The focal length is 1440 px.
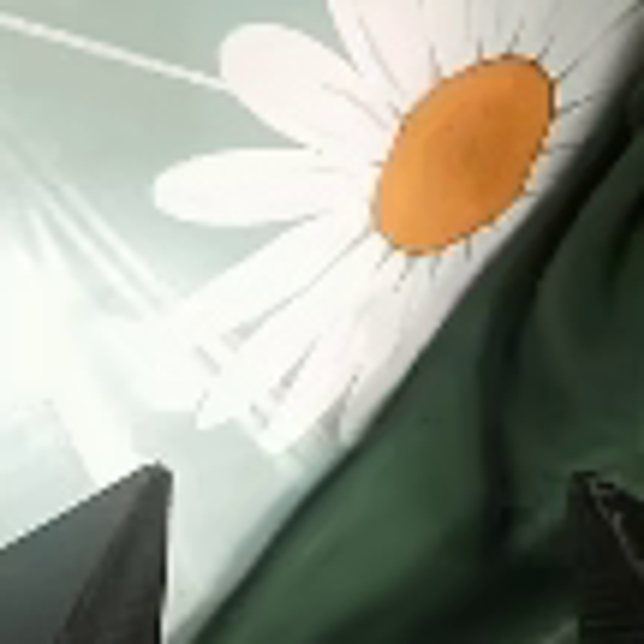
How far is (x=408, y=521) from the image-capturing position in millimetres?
301

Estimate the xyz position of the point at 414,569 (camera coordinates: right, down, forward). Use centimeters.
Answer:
(2.0, 5.4, 31.4)

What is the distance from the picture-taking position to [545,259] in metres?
0.28

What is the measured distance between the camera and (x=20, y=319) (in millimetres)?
201

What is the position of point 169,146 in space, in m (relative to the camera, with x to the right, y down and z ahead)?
(-0.021, -0.024, 0.199)

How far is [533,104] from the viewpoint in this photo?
0.797ft

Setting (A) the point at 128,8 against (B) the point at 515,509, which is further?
(B) the point at 515,509

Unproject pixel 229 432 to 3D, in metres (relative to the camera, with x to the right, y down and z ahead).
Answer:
(-0.016, 0.019, 0.246)

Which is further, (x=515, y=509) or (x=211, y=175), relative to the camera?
(x=515, y=509)

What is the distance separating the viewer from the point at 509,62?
0.761ft

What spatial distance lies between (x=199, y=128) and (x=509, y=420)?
0.12 meters

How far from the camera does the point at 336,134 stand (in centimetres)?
21.8

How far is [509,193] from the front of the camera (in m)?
0.25

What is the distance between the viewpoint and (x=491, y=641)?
12.91 inches

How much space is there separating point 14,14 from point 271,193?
0.06 m

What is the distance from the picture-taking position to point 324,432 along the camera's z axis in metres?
0.26

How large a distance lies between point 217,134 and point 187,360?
42 millimetres

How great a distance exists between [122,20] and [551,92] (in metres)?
0.09

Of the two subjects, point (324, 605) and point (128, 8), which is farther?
point (324, 605)

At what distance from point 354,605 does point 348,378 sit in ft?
0.23

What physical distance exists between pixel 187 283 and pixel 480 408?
0.09 m
